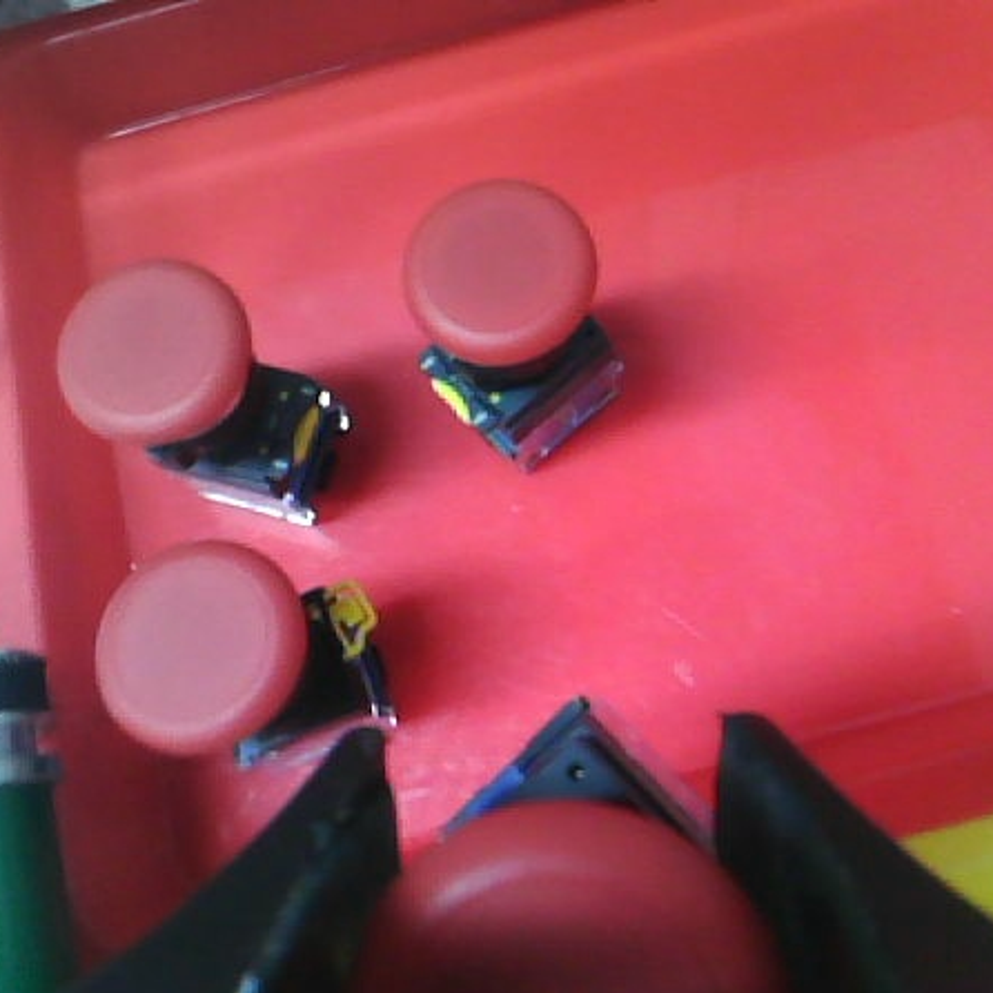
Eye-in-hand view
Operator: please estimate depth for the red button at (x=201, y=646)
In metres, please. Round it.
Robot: about 0.20 metres
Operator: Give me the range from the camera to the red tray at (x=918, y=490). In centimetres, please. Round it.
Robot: about 27 centimetres
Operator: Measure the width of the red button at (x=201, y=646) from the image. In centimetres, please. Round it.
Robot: about 4 centimetres
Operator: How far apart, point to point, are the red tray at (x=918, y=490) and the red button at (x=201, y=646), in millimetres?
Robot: about 173 millimetres
